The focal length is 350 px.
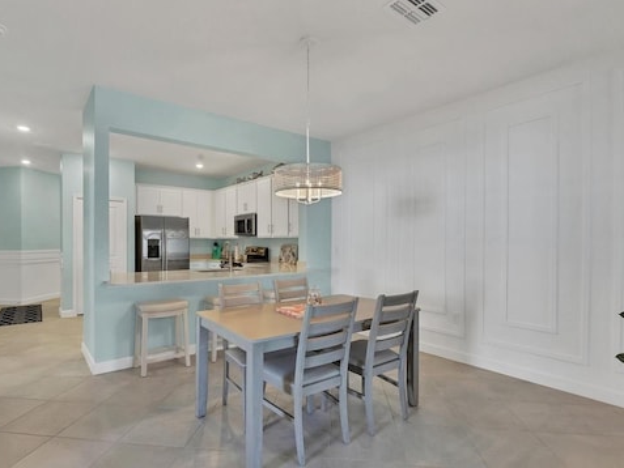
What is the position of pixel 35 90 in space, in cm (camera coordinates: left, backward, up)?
(263, -328, 136)

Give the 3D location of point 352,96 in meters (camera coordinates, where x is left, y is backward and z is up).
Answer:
(-0.39, -3.50, 1.35)

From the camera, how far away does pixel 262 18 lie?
2.27 meters

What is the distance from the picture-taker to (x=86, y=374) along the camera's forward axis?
3.13m

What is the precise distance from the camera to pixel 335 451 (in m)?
2.05

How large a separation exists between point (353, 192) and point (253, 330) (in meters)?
3.06

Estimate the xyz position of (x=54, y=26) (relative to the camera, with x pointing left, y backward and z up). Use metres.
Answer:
(1.72, -2.32, 1.38)

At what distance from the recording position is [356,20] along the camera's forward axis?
2.31 meters

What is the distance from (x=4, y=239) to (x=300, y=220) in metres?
5.83

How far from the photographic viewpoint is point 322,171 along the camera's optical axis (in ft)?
8.91

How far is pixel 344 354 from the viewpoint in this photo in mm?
2148

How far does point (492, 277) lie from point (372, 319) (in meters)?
1.67

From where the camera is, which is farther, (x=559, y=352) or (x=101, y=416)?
(x=559, y=352)

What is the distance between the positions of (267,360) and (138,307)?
1.69 m

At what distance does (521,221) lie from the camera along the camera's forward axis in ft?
10.5

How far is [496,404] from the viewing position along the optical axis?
8.83 ft

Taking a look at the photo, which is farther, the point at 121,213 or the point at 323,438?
the point at 121,213

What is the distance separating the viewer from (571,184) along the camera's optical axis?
116 inches

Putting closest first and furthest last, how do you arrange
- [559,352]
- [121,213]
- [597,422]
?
[597,422], [559,352], [121,213]

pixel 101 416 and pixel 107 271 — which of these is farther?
pixel 107 271

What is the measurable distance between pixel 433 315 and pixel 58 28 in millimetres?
4080

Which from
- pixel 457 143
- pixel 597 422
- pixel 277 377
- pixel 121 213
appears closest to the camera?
pixel 277 377

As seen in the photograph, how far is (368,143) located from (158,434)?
3.82 m
